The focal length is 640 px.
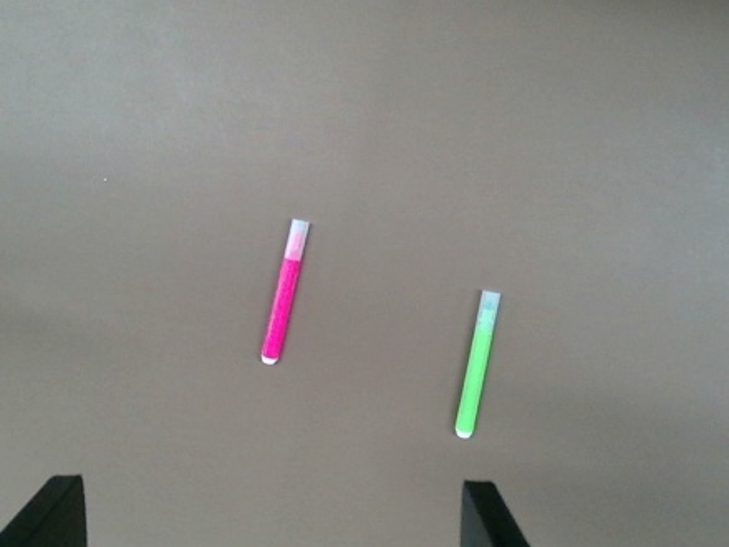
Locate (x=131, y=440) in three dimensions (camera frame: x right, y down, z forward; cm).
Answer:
(-22.2, 15.9, 59.9)

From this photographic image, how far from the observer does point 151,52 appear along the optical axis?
564mm

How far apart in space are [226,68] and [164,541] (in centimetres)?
44.8

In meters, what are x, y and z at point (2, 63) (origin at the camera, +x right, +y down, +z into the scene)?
(-0.337, -0.196, 0.570)

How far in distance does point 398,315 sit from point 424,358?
0.045 m

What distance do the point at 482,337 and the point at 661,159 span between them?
0.699ft

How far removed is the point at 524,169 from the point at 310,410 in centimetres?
28.6

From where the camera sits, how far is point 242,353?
58.6 centimetres

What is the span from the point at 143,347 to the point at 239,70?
269 mm

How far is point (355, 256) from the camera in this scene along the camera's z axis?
0.574 m

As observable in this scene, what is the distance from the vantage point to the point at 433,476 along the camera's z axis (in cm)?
59.0

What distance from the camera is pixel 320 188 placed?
1.868ft

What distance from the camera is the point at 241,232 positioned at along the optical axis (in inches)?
22.66

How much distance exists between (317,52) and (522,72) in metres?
0.178

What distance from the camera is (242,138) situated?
1.863 ft

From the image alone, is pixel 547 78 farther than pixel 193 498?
No

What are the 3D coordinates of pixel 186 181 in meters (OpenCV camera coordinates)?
(-0.162, -0.084, 0.573)

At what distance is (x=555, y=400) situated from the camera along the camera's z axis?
0.579 m

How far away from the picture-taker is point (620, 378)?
0.576m
